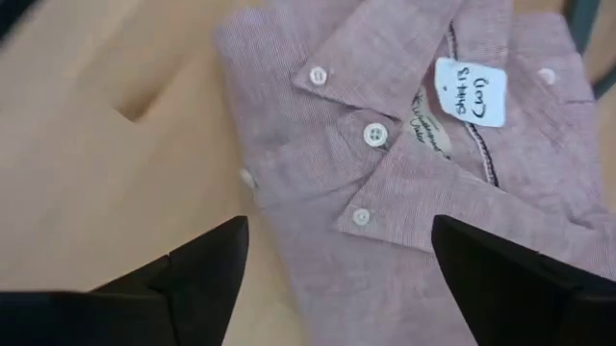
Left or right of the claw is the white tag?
right
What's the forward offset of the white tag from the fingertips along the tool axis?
about 89 millimetres
